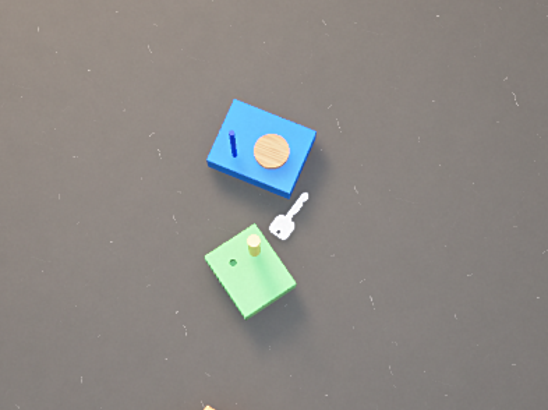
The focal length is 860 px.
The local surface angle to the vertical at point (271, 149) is 90°.
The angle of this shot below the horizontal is 75°.
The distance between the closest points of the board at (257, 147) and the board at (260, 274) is 3.7 cm.
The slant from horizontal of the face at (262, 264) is 1°.
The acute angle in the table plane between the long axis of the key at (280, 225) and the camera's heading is 36°.
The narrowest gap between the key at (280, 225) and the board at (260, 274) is 1.0 cm.
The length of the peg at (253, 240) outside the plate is 4.0 cm.
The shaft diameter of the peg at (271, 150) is 3.2 cm.
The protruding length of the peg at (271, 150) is 0.6 cm.
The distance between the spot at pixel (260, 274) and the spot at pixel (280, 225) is 5.5 cm.
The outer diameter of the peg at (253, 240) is 1.1 cm.
